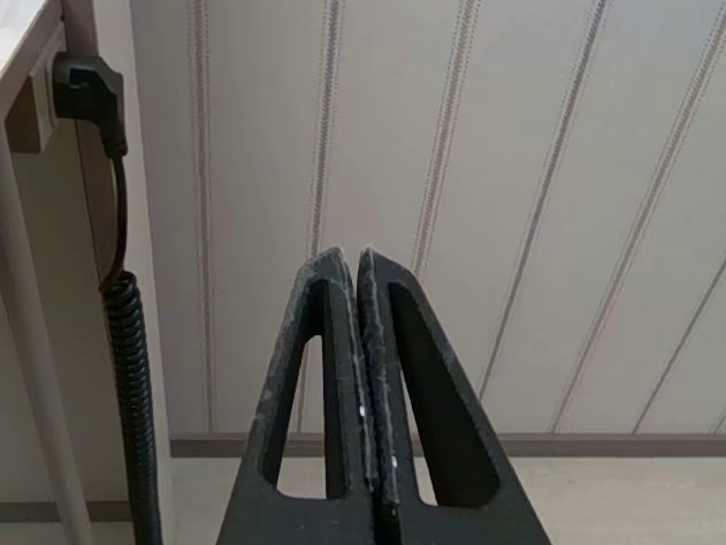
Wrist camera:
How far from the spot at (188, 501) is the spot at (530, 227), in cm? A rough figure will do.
Around 69cm.
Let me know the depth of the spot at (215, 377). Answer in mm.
The spot at (215, 377) sits about 1133mm away.
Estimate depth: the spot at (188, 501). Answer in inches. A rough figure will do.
Estimated at 47in.
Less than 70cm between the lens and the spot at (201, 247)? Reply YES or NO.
NO
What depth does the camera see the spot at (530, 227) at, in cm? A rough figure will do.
It's 98cm away.
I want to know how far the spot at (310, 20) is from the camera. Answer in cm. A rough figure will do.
75cm.
